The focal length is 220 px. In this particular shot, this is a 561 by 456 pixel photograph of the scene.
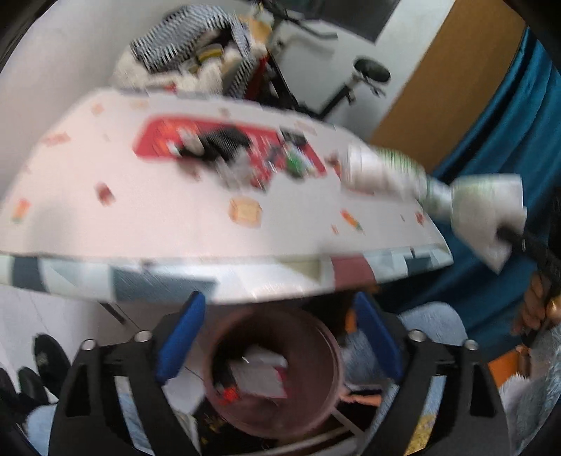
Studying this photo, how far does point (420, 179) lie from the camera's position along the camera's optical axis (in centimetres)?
18.2

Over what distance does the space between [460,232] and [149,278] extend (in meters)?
0.340

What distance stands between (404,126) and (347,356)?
809mm

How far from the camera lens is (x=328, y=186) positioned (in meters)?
0.408

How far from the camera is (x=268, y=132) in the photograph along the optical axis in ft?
1.545

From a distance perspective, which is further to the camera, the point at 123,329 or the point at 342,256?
the point at 123,329

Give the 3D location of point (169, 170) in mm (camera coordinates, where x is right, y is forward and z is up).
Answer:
(-165, 286, 95)

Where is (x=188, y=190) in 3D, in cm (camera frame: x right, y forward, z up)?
(-12.5, 27.5, 6.0)

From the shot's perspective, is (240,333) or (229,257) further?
(240,333)

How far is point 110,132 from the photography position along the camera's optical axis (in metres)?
0.287

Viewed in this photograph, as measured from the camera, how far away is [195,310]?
0.327 feet

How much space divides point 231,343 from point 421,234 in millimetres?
551

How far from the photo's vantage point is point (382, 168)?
0.182 meters

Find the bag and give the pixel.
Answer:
(484,207)

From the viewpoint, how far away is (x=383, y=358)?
7.6 centimetres

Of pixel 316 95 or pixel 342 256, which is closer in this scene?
pixel 342 256

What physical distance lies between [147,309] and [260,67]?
43.81 inches

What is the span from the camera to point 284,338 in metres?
0.484

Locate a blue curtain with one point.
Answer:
(508, 123)

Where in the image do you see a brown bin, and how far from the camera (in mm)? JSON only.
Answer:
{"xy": [333, 351], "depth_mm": 375}
